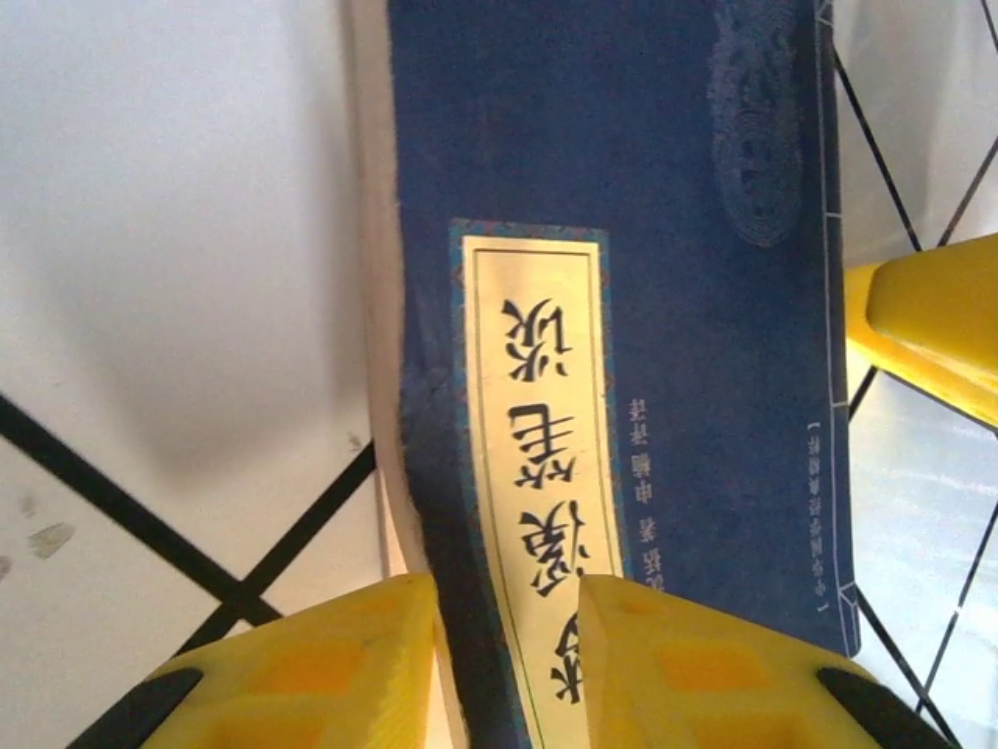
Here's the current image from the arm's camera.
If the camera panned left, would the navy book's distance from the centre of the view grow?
Yes
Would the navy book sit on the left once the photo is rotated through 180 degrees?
Yes
